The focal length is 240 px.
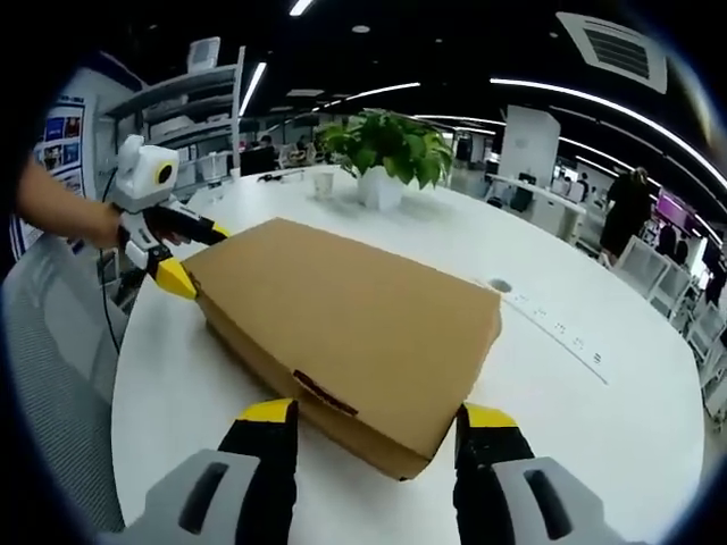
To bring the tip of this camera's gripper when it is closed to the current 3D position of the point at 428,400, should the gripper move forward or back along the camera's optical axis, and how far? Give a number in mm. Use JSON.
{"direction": "back", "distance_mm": 26}

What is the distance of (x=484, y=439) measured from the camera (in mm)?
70

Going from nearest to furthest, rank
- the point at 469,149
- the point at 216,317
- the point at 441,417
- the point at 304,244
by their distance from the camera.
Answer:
1. the point at 441,417
2. the point at 216,317
3. the point at 304,244
4. the point at 469,149

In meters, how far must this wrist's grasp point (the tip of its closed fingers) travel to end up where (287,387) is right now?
0.064

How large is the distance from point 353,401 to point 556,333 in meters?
0.333

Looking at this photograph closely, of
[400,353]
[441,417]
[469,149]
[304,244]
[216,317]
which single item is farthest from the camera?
[469,149]

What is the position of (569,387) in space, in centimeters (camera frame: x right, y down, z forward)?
(23.7, 11.6, 20.2)

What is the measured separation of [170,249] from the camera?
42.4cm

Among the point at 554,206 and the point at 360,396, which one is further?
the point at 554,206

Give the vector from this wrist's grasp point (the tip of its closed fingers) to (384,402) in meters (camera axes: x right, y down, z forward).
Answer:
(-0.007, -0.005, -0.028)

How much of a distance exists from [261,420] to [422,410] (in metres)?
0.069

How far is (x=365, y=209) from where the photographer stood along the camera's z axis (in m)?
0.658

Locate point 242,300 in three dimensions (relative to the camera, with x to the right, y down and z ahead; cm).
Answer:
(-9.8, 0.6, 16.0)

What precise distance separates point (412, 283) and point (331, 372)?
9.5 centimetres

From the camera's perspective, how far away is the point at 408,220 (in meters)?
0.599

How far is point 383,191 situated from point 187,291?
584 millimetres

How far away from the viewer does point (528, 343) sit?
0.870 ft

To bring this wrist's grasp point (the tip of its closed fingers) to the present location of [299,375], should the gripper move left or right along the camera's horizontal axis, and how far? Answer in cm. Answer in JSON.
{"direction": "left", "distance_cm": 4.9}

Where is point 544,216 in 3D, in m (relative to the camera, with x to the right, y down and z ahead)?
(2.046, -0.906, 2.258)

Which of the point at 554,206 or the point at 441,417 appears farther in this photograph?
the point at 554,206

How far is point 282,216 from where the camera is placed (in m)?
0.588

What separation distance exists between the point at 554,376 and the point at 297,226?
1.181 ft

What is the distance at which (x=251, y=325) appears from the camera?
5.54 inches

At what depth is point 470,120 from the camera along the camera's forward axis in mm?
4559

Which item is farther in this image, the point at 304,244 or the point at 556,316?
the point at 556,316

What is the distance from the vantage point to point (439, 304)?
158 mm

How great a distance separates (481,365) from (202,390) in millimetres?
246
